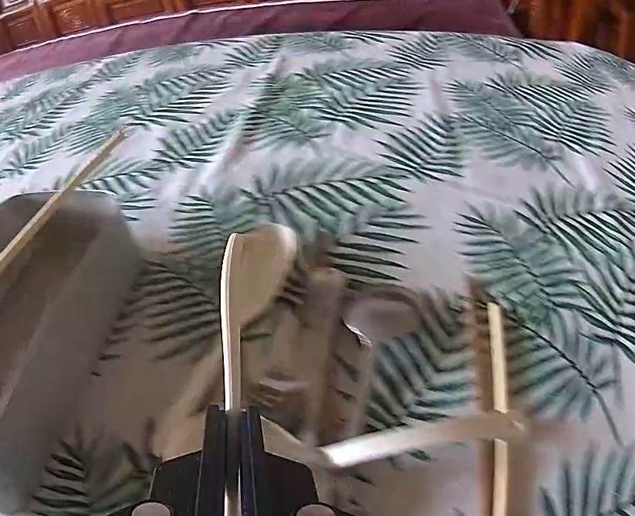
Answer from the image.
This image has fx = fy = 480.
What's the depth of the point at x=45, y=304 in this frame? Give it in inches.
11.6
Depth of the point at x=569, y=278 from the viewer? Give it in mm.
279
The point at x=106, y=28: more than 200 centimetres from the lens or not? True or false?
False
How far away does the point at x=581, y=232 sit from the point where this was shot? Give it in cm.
30.4
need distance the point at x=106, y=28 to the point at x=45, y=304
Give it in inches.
47.4
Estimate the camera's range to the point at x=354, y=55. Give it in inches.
20.8
